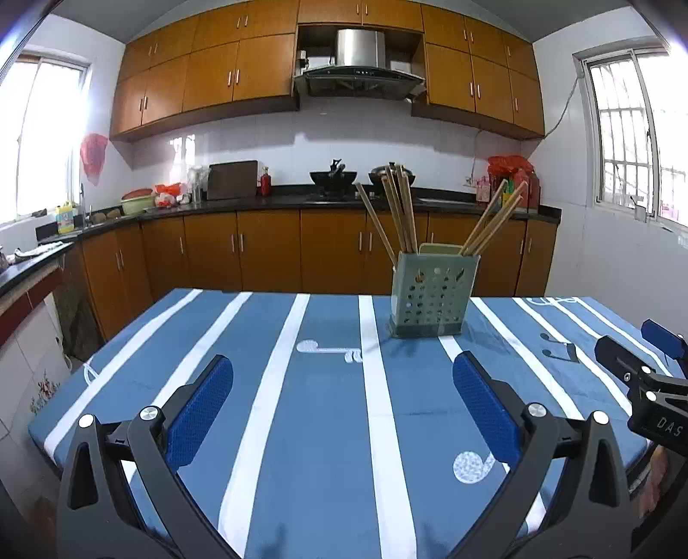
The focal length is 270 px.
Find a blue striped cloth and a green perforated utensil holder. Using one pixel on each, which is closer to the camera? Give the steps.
Blue striped cloth: at (345, 443), depth ≈ 23.1 cm
Green perforated utensil holder: at (433, 282), depth ≈ 39.1 cm
Comparison: 23.1 < 39.1
Closer: blue striped cloth
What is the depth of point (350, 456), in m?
0.22
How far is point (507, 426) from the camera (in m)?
0.06
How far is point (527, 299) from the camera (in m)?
0.58
